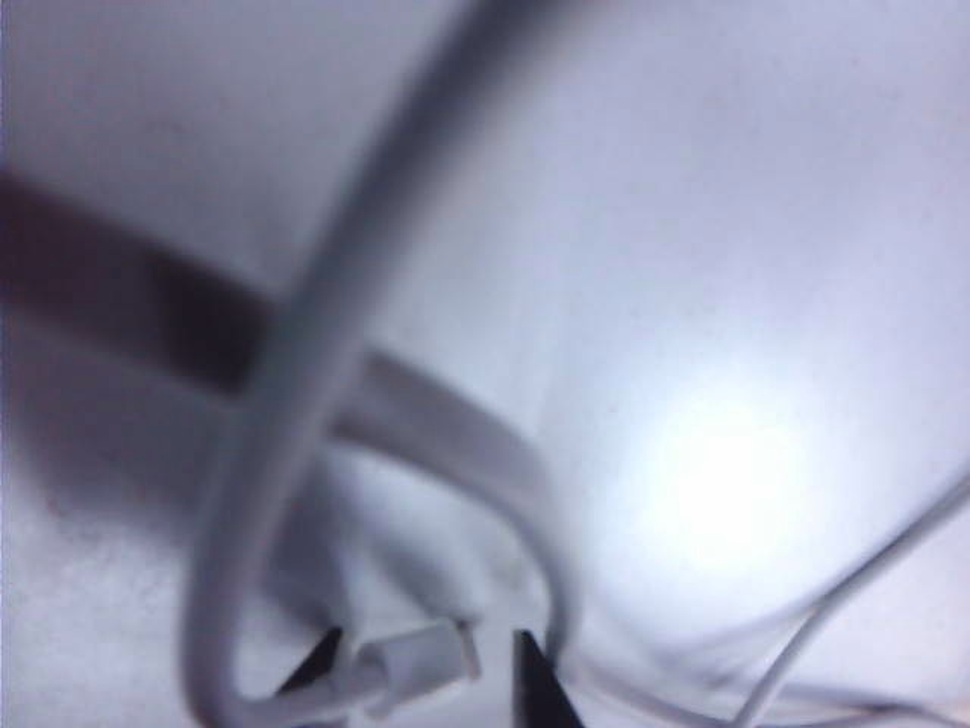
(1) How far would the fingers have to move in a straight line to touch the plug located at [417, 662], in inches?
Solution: Around 0.5 inches, I'd say.
